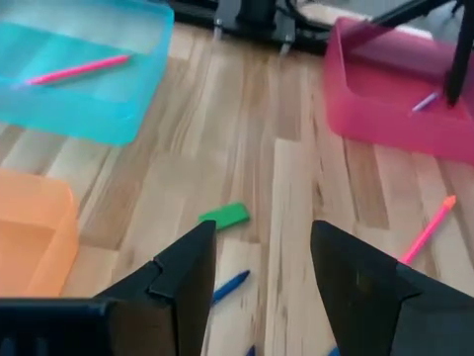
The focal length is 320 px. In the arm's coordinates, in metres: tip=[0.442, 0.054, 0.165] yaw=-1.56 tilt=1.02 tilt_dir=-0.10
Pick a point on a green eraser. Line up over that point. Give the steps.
Green eraser: pixel (223, 215)
Going straight down, the gripper lands at: (214, 343)
Error right in the image ≈ 0.003 m
Error up in the image ≈ 0.113 m
Image right, in the arm's axes = (cos(yaw), sin(yaw)) = (cos(-1.56), sin(-1.56)) = (0.011, -1.000)
Image up, in the arm's axes = (-sin(yaw), cos(yaw)) = (1.000, 0.011)
Move = error right * image right + error up * image up = 0.003 * (0.011, -1.000) + 0.113 * (1.000, 0.011) = (0.113, -0.002) m
Goal = tip + move = (0.442, 0.054) + (0.113, -0.002) = (0.555, 0.052) m
Distance to move = sqrt(0.113^2 + (-0.002)^2) = 0.113 m
Already lined up (within 0.02 m)? 0.113 >= 0.02, so no
